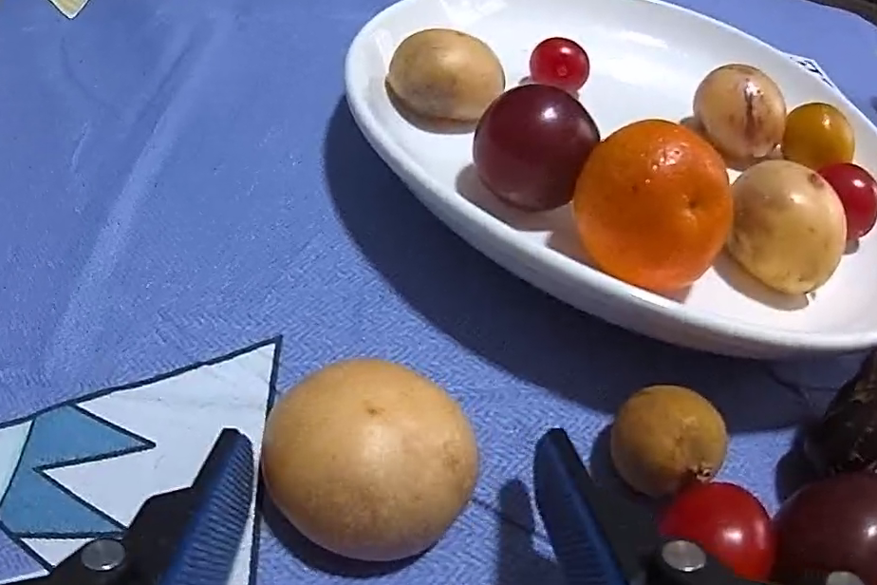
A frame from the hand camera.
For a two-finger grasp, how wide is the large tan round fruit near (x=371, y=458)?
1.7 inches
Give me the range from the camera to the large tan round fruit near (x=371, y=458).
4.2 inches
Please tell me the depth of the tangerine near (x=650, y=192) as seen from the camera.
5.3 inches
